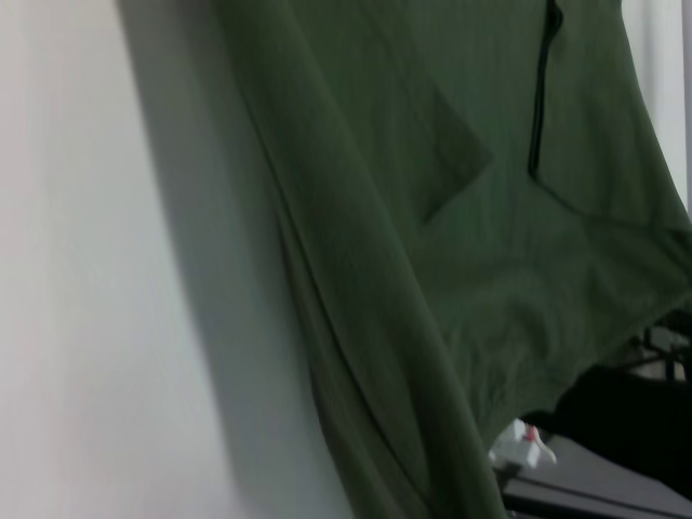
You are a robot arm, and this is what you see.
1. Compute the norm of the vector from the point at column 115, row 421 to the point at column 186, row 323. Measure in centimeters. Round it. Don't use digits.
Four centimetres
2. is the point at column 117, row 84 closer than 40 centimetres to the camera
Yep
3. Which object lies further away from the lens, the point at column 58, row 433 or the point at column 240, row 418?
The point at column 240, row 418
